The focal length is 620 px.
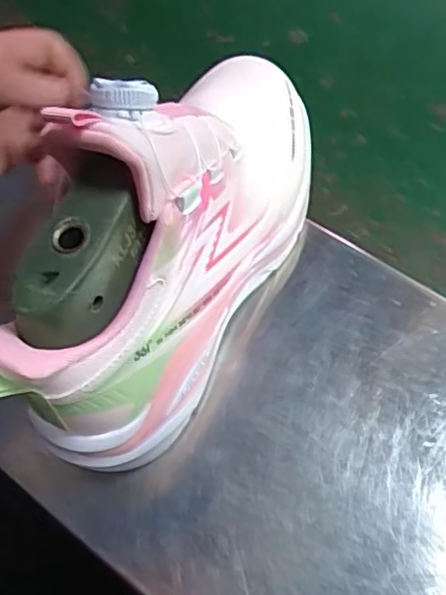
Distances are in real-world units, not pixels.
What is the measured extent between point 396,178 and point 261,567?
277 mm

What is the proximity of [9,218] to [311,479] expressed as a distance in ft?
0.916

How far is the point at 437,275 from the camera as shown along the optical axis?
1.320 ft

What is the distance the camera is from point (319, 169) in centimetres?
45.4

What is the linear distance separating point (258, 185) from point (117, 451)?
0.166 meters

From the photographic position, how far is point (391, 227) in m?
0.426

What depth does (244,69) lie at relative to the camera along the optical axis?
0.410 metres

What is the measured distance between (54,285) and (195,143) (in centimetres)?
10.6

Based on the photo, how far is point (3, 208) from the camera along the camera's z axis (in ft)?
1.465

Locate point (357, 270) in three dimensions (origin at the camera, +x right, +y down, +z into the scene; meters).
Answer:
(0.082, -0.016, 0.380)

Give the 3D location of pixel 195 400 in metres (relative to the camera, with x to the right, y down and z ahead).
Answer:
(-0.015, 0.057, 0.339)

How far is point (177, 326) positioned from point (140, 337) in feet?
0.089

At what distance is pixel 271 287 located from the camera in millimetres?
396

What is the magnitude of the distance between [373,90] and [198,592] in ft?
1.232

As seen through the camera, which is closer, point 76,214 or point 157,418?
point 76,214

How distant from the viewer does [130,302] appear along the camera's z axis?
0.933ft

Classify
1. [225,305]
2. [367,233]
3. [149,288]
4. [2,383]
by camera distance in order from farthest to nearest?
[367,233]
[225,305]
[149,288]
[2,383]

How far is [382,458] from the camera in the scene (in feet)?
1.059

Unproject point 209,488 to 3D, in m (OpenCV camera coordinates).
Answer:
(-0.008, 0.103, 0.329)

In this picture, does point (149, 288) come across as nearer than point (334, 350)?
Yes

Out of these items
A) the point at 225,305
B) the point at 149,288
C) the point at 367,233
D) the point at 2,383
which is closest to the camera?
the point at 2,383

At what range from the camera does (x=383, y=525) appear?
30.7 centimetres

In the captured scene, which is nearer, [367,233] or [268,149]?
[268,149]
